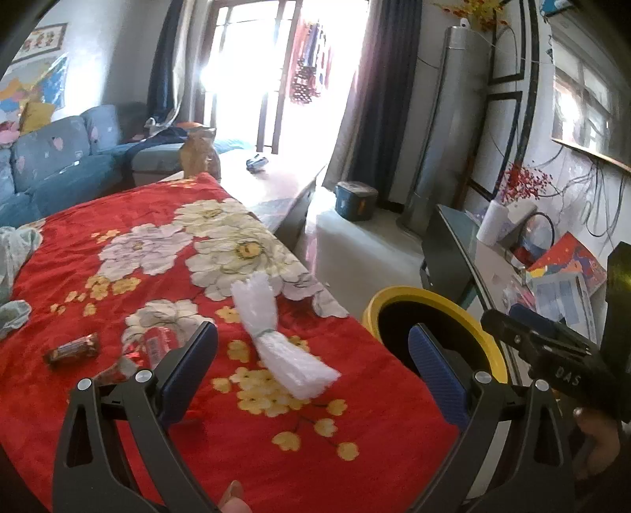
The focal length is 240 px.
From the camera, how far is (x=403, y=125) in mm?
1648

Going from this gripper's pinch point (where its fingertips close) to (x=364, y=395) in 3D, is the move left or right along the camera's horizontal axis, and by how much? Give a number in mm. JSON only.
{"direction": "right", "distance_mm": 44}

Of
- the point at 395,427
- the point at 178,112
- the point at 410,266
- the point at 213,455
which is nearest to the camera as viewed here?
the point at 213,455

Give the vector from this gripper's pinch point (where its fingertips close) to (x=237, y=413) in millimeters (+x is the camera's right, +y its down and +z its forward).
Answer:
(-61, 88, 27)

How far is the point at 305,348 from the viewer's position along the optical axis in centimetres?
22.3

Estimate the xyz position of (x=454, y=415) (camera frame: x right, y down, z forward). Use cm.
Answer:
(4.7, 5.2, 5.8)

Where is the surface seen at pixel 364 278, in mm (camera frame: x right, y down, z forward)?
(275, 106, 1286)

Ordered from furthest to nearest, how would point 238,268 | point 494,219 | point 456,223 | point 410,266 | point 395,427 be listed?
point 410,266 > point 456,223 > point 494,219 > point 238,268 > point 395,427

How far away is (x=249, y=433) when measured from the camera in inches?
5.70

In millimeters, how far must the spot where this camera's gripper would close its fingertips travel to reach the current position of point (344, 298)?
1030

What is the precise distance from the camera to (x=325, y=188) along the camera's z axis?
207.5 centimetres

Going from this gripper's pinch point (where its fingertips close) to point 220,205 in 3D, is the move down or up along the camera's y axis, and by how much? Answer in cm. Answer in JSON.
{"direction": "up", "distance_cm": 13.9}

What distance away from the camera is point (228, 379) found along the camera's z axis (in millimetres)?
181

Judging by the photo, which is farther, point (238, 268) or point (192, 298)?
point (238, 268)

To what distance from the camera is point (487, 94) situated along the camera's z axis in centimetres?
115.1

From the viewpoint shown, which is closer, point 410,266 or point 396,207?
point 410,266

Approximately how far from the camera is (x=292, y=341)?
0.227 metres

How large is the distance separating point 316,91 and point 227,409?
116.83 inches

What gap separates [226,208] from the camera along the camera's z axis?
1.416 feet

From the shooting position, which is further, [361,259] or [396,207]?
[396,207]

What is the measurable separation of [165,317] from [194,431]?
12.5 centimetres

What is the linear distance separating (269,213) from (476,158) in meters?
1.654

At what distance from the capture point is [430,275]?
1114mm

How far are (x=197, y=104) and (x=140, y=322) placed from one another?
2.798 m

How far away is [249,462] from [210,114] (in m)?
2.887

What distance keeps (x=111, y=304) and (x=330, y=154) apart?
1.999 m

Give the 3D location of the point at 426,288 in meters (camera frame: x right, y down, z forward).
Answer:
(0.599, 0.155, 1.184)
